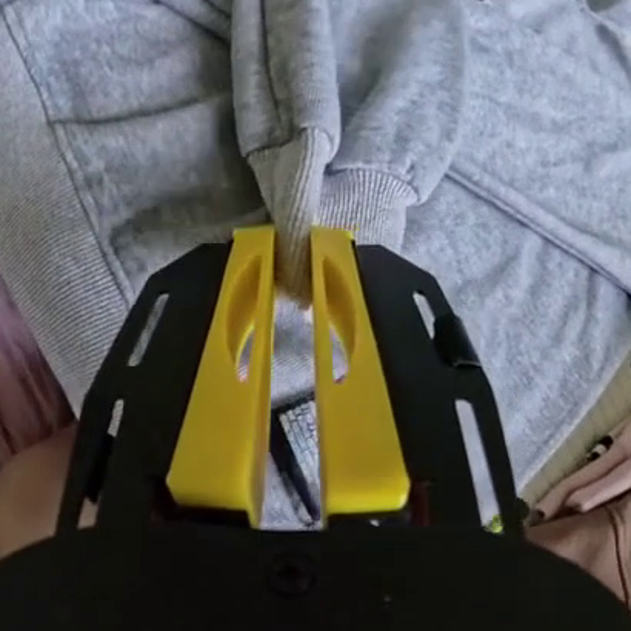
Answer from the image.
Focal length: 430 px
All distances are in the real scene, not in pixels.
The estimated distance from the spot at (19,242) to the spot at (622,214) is 42 centimetres.
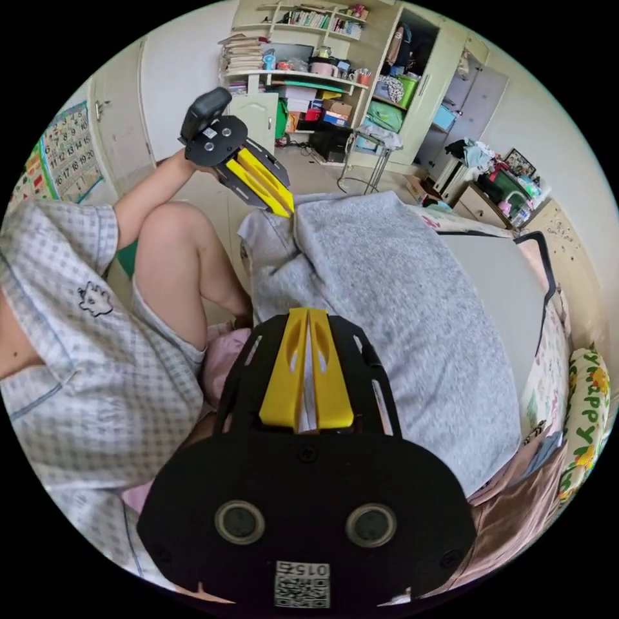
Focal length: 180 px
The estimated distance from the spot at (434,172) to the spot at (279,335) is 294 centimetres.
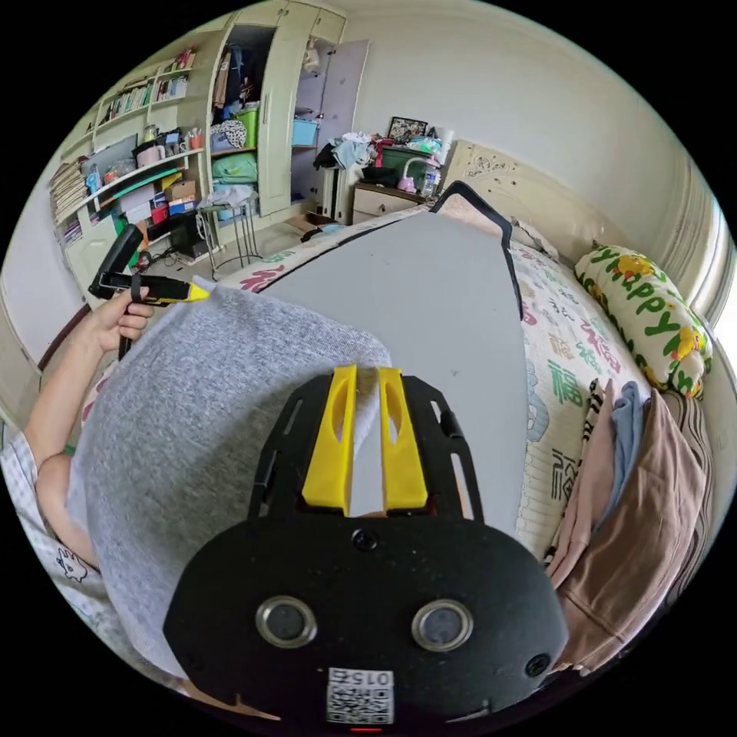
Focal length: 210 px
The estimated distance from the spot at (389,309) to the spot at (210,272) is 160 centimetres.
